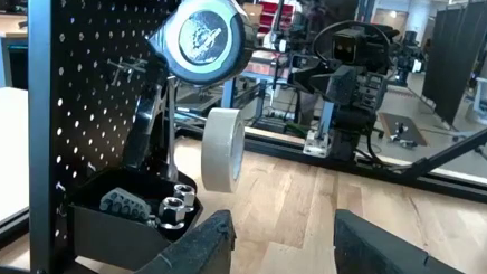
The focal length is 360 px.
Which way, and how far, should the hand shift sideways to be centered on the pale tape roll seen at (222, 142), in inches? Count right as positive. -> -1.9
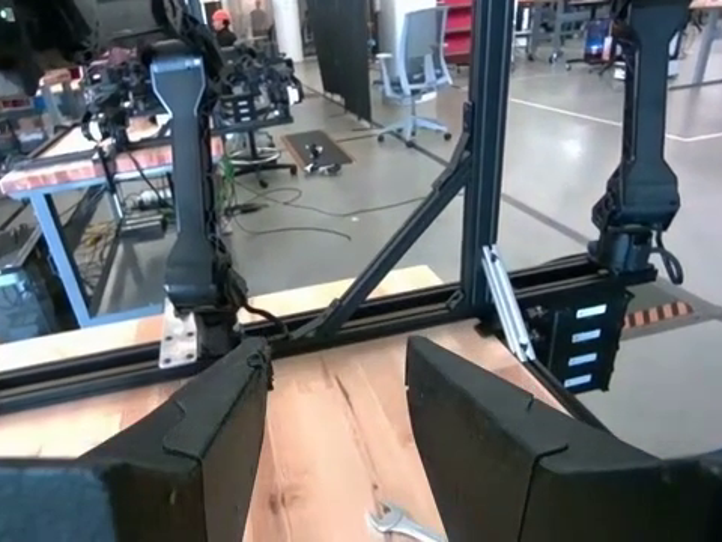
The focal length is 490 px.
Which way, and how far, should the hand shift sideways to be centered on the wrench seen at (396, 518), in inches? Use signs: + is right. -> +3.0
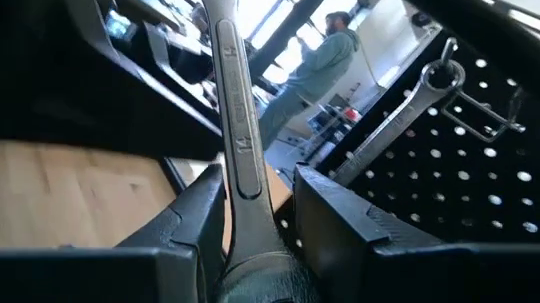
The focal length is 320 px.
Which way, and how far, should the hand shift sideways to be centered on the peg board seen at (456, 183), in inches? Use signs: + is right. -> +6.9
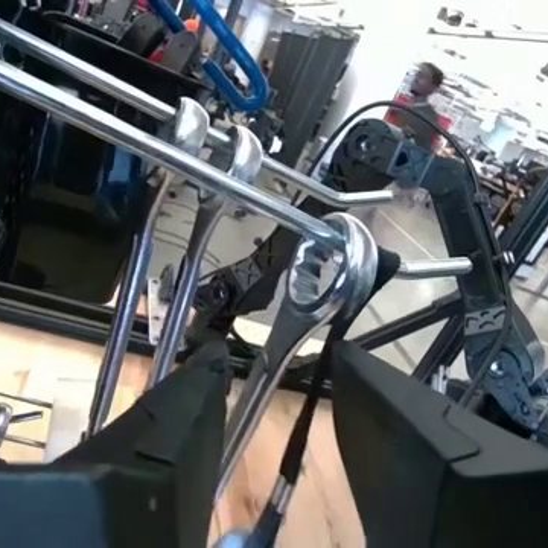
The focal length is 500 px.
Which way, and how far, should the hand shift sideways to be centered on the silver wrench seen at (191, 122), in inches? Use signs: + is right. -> -0.8
